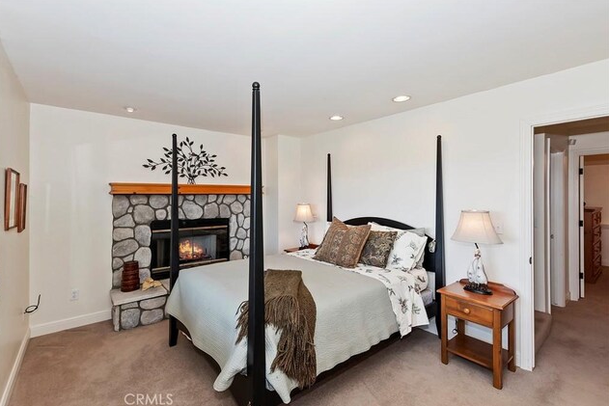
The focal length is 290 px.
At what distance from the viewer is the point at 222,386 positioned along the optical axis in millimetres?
1652

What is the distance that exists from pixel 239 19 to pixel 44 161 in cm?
278

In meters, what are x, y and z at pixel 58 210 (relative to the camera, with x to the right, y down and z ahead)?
(-2.59, 0.08, 3.08)

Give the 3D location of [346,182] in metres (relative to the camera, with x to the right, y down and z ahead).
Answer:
(0.56, -0.28, 3.96)

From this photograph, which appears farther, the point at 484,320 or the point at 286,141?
the point at 286,141

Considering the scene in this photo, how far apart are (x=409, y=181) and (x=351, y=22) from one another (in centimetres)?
201

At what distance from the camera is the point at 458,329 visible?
272cm

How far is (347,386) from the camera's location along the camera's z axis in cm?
215

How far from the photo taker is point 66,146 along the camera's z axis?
3.12 meters

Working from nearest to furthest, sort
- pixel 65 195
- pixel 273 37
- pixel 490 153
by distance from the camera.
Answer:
pixel 273 37 < pixel 490 153 < pixel 65 195

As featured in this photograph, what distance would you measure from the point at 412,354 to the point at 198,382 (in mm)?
1797

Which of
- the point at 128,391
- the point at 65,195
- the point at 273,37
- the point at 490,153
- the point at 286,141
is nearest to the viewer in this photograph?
the point at 273,37

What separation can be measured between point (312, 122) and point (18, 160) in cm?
289

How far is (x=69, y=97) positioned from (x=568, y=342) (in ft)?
17.2

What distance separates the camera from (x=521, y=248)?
2.42m

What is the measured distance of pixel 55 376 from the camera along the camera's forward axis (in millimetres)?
2259

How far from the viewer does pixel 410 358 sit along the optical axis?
254 cm

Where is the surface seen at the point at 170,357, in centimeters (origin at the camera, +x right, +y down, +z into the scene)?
(-116, 134, 254)

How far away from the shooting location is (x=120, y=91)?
2.60m

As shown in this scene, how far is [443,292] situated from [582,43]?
6.33ft

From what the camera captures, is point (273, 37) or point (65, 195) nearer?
point (273, 37)

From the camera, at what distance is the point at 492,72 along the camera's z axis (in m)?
2.26

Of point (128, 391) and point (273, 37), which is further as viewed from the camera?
point (128, 391)
